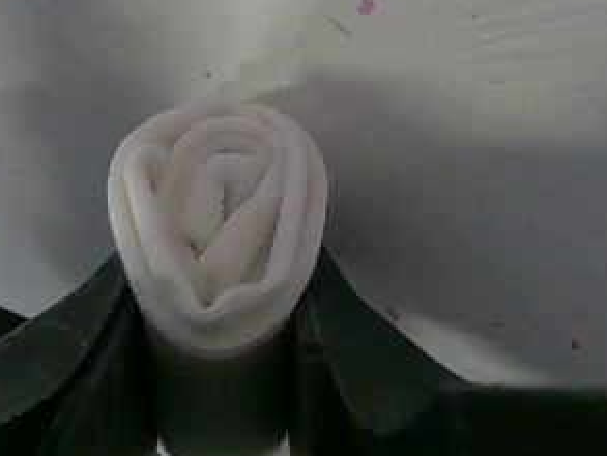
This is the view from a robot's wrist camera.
What's the distance from my viewpoint to the point at (15, 231)? Round it. Don't use digits.
Twenty-four centimetres

The point at (334, 21) — depth? Round it. Don't use digits.
Thirteen centimetres

camera to the point at (388, 407) distance pls
Round it. Don't use digits.
Seven centimetres

What's the distance between the point at (388, 407) and the point at (123, 125)? Round it. Don't use digits.
Twelve centimetres

So how much further back is the point at (94, 125) than the point at (276, 274), then? Round it. Don't use digits.
Seven centimetres

Is the gap between the camera and the point at (446, 139) smaller than 20 centimetres? Answer yes or no.
Yes

